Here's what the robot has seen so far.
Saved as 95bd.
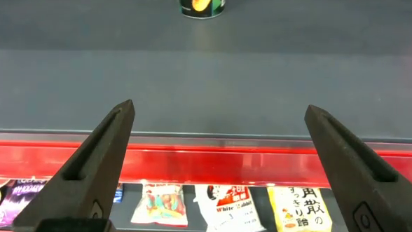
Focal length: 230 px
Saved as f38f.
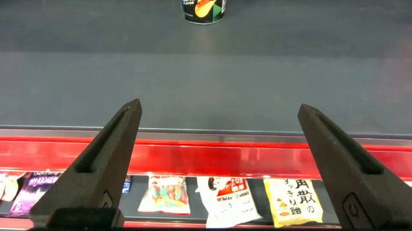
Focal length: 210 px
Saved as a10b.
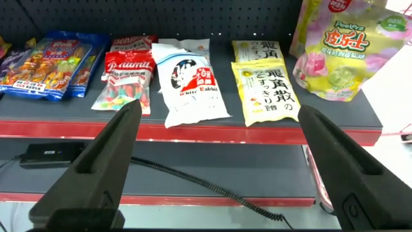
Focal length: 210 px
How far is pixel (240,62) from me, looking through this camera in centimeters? It's about 47.6 cm away.
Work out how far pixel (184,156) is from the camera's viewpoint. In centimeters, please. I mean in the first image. 17.5 cm.
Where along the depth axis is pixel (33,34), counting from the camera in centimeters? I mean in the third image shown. 53.8 cm or so.
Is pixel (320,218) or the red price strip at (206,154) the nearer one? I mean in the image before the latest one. Pretty sure it's the red price strip at (206,154).
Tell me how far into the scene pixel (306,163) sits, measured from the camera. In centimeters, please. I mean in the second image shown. Roughly 17.3 cm.
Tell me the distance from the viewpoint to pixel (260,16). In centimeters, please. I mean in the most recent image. Somewhere near 48.8 cm.
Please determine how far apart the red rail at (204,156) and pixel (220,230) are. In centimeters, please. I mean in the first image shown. Approximately 31.9 cm.
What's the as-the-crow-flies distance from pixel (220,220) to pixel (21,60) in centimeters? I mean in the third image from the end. Around 39.6 cm, point to point.
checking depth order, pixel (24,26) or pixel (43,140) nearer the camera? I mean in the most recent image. It's pixel (24,26).
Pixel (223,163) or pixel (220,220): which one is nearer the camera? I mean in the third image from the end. Pixel (223,163), it seems.
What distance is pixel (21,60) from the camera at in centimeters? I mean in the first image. It's about 23.6 cm away.
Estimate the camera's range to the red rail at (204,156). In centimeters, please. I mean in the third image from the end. Roughly 17.5 cm.
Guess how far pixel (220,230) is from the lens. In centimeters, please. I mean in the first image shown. The camera is 43.3 cm from pixel (220,230).
